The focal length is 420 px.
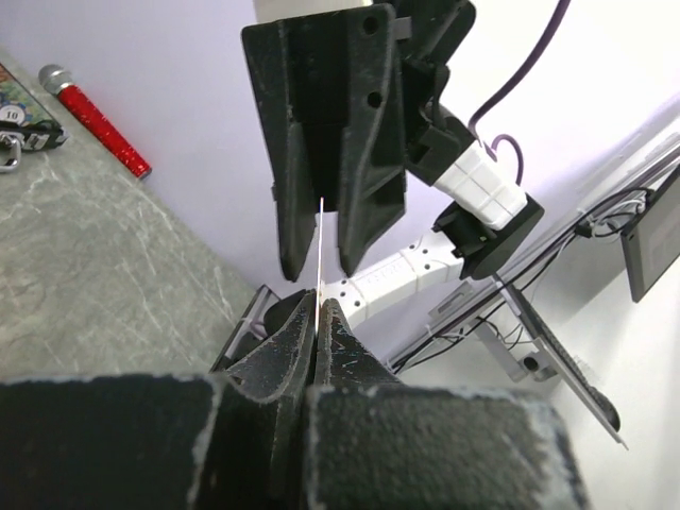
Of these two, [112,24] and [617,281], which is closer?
[112,24]

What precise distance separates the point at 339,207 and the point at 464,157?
0.238m

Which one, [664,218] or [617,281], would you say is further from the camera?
[617,281]

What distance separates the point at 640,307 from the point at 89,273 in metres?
1.063

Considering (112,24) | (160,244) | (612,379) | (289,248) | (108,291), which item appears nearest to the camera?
(289,248)

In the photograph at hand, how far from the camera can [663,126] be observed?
708mm

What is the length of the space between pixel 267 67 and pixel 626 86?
2.434 feet

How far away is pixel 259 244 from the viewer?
0.799 meters

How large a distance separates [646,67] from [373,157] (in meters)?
0.729

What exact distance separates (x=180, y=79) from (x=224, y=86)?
0.079m

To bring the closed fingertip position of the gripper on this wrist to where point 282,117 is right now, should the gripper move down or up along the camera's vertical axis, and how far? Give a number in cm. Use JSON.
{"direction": "up", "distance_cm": 8.2}

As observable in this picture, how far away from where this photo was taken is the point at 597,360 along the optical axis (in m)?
0.962

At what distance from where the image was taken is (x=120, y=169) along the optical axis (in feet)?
2.311

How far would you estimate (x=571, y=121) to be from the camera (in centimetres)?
71.3

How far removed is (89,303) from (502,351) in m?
0.714

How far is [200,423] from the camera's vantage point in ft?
0.107

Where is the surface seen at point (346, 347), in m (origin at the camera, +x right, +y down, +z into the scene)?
(0.002, 0.021, 0.096)

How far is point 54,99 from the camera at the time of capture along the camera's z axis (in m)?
0.694

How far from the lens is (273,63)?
19.2 centimetres

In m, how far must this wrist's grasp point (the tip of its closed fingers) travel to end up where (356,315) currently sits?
0.357

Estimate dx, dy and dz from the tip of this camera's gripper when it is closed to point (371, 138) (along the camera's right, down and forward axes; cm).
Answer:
(2.0, -7.0, 3.2)

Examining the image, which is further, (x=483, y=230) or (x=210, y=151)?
(x=210, y=151)

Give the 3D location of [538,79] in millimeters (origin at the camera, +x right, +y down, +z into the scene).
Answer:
(334, -299, 690)

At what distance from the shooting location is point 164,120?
29.02 inches

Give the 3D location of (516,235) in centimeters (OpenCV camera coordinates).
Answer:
(20.7, -2.6, 48.0)

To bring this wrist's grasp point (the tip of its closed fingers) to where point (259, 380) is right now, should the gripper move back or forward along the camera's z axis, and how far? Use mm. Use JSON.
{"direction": "back", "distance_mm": 73}

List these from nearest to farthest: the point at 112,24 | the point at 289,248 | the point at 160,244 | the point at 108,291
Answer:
the point at 289,248, the point at 108,291, the point at 160,244, the point at 112,24
